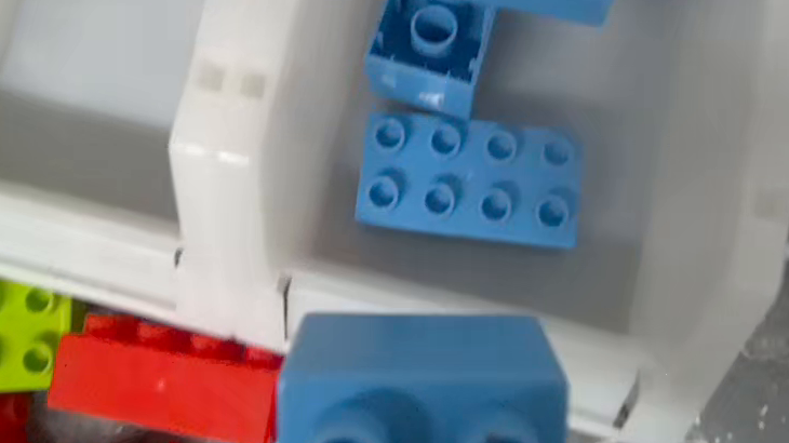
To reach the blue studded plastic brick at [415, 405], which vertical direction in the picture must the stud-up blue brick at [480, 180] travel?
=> down
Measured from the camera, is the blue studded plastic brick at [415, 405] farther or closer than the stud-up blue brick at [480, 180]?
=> closer
